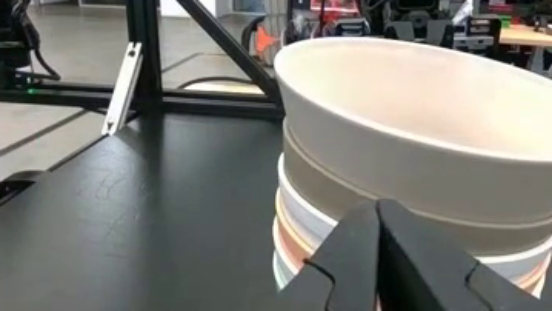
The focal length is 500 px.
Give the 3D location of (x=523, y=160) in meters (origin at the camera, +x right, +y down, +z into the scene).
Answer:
(0.086, 0.002, 0.164)

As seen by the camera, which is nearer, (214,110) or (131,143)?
(131,143)

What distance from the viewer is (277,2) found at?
2.37 m

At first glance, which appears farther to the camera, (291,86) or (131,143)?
(131,143)

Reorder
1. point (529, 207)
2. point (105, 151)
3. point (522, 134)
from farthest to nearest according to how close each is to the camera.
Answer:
1. point (105, 151)
2. point (522, 134)
3. point (529, 207)

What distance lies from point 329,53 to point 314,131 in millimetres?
92

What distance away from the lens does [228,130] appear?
69.7 cm

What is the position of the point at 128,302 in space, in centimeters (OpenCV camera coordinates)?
(-10.4, 10.4, 37.0)

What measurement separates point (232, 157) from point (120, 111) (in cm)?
19.6

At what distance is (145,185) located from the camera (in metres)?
0.54

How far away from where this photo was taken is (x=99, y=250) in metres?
0.43

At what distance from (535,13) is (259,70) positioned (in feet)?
6.42

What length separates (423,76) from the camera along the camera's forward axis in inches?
11.65

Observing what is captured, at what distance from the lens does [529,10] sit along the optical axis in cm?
220.3

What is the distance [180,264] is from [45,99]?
0.52 m

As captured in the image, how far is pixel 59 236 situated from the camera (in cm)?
45.3

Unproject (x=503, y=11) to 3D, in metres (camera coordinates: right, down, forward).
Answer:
(1.070, -0.677, 2.204)

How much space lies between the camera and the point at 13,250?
0.43 m

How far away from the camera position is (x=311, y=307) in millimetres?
61

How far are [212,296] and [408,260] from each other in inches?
12.56

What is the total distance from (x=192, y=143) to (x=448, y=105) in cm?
41.7

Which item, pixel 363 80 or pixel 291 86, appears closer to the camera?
pixel 291 86

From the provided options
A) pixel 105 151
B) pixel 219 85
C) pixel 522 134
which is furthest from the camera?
pixel 219 85
